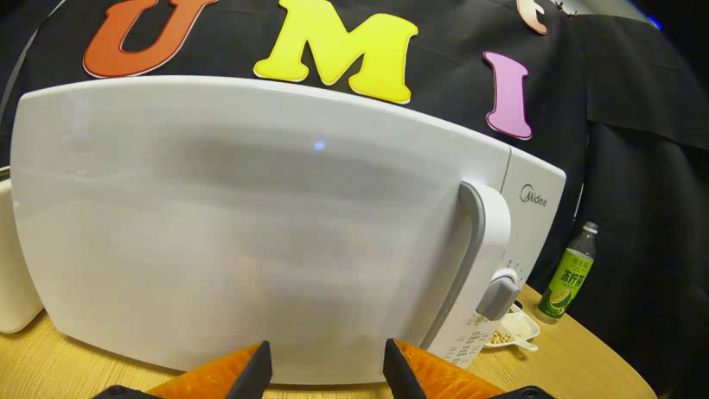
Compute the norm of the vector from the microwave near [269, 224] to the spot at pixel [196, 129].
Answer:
around 6cm
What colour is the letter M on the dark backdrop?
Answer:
Yellow
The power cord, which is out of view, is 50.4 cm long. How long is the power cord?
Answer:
The power cord is 50.4 cm long.
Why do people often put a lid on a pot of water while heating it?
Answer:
A lid traps heat so the water boils faster.
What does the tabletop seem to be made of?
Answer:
Wood or wood-effect board
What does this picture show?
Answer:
A white Midea microwave sits on a table in front of a black backdrop with colourful letters, with a green-labelled bottle to the right and orange gripper fingers at the bottom edge.
